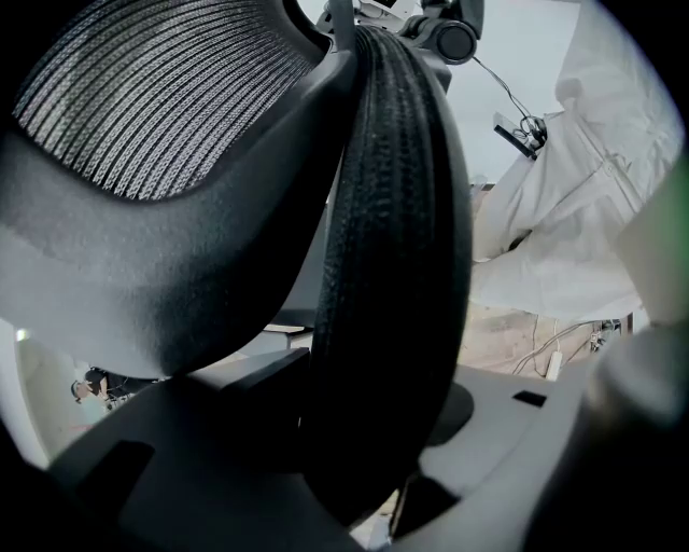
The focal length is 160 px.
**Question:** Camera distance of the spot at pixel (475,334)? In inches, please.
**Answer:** 30.5

